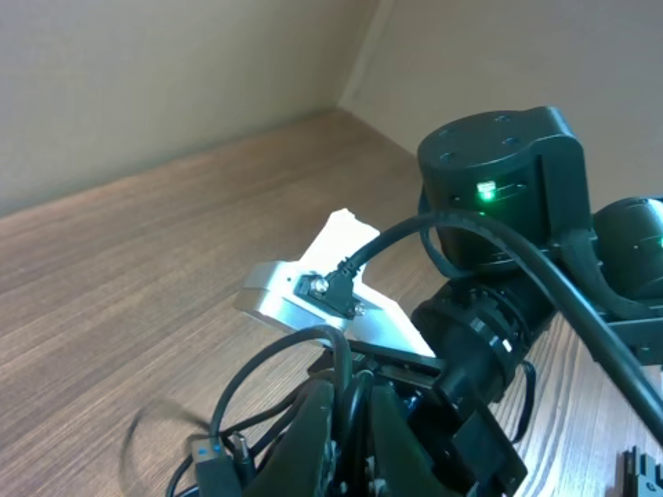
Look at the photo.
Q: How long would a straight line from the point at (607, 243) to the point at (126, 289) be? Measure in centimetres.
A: 45.0 cm
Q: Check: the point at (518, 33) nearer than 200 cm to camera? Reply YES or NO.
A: YES
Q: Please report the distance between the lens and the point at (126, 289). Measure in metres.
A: Close to 0.488 m.
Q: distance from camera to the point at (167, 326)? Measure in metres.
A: It's about 0.471 m away.
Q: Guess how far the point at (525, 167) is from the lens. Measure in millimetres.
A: Looks like 184 mm.
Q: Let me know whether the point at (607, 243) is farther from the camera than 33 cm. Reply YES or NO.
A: NO
